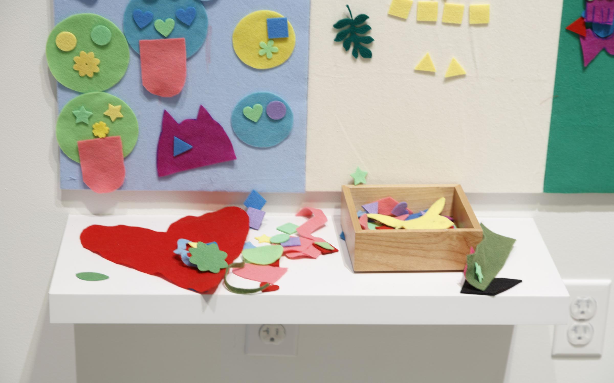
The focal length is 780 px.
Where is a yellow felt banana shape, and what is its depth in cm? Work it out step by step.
Pixel: (419, 221)
Edges: (368, 217), (450, 220)
Apparent size = √((450 − 368)² + (220 − 217)²) = 82 px
Actual size ≈ 11.1 cm
Depth = focal length × actual size / apparent size = 780 × 11.1 / 82 = 105.6 cm
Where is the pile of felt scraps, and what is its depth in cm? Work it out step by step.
Pixel: (279, 248)
Edges: (226, 287), (326, 220)
Apparent size = √((326 − 226)² + (287 − 220)²) = 120 px
Actual size ≈ 16.0 cm
Depth = focal length × actual size / apparent size = 780 × 16.0 / 120 = 104.0 cm
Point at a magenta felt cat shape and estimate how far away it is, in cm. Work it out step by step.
Pixel: (195, 138)
Edges: (158, 150), (228, 137)
Apparent size = √((228 − 158)² + (150 − 137)²) = 71 px
Actual size ≈ 9.8 cm
Depth = focal length × actual size / apparent size = 780 × 9.8 / 71 = 107.7 cm
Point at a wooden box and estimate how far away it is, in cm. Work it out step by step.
Pixel: (410, 241)
Edges: (341, 226), (481, 233)
Apparent size = √((481 − 341)² + (233 − 226)²) = 140 px
Actual size ≈ 18.1 cm
Depth = focal length × actual size / apparent size = 780 × 18.1 / 140 = 100.8 cm
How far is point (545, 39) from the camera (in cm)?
106.5
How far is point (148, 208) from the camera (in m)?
1.11
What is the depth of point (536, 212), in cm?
114.8
